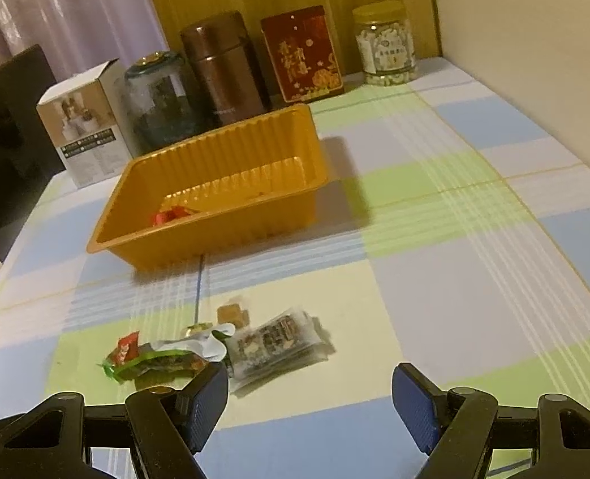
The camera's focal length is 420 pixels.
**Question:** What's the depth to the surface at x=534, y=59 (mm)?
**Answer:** 460 mm

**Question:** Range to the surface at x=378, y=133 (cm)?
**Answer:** 57.6 cm

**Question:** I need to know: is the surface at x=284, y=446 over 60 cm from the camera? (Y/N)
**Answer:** N

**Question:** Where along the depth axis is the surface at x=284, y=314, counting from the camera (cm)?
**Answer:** 33.8 cm

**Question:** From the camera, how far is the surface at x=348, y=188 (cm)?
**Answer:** 49.0 cm

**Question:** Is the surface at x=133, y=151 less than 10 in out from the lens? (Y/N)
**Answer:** N

